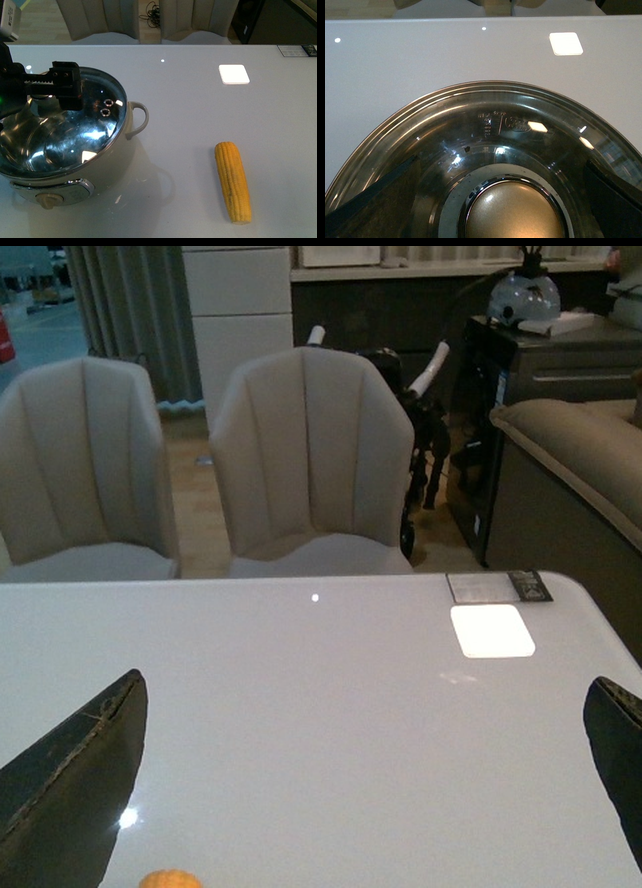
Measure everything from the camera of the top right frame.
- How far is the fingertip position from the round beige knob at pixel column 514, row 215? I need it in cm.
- That's about 2.8 cm.
